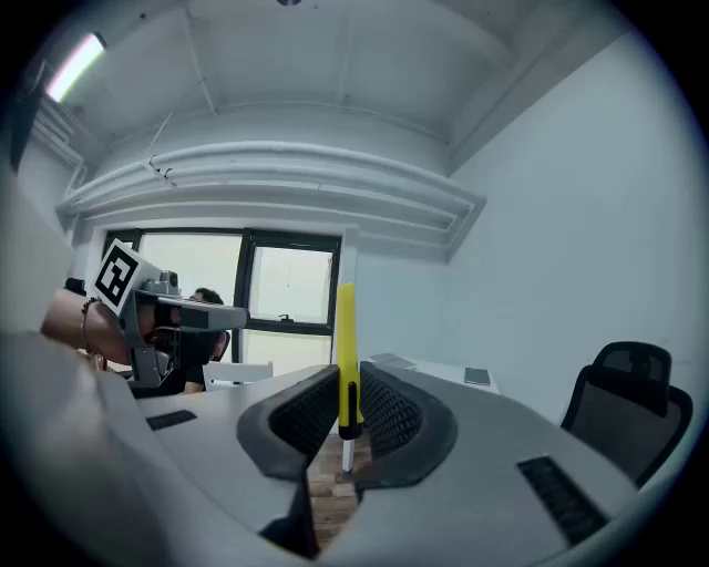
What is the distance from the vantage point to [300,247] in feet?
5.00

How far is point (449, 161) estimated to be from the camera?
1.57 meters

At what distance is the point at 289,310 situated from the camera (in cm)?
150.6

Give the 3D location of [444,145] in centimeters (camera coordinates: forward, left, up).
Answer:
(159.2, -111.1, 167.3)

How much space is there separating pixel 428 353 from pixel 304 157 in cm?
181.3

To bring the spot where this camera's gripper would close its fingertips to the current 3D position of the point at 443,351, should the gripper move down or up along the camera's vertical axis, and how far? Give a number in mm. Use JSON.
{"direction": "down", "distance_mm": 634}

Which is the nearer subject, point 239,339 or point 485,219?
point 485,219

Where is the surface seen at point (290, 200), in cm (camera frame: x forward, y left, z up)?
(129.3, 54.5, 67.6)

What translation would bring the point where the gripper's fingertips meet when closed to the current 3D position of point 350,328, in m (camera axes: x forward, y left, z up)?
(0.008, -0.004, 0.019)

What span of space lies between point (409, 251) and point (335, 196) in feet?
2.66

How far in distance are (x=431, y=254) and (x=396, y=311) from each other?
2.162ft

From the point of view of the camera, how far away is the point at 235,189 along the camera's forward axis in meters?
1.17

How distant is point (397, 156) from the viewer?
1.42 meters

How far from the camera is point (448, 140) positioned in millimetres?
1536

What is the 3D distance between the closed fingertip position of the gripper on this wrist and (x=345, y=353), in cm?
0.4

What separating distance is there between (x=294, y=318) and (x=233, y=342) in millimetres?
642

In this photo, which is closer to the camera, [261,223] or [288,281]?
[261,223]

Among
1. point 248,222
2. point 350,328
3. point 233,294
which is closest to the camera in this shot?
point 350,328

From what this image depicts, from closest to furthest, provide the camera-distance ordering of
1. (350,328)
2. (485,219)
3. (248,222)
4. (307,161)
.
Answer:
(350,328) < (307,161) < (485,219) < (248,222)

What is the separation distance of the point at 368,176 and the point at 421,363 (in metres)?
1.40

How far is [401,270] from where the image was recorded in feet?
4.72

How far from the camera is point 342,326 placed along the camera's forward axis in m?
0.12

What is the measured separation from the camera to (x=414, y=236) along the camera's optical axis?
1.50 meters

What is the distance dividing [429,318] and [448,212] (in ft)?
3.21

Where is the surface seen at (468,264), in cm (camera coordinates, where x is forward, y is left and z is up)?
(126.6, -96.2, 14.0)

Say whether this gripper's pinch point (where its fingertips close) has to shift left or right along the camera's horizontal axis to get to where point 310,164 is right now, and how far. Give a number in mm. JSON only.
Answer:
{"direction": "left", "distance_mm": 297}

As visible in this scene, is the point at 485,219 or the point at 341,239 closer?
the point at 485,219
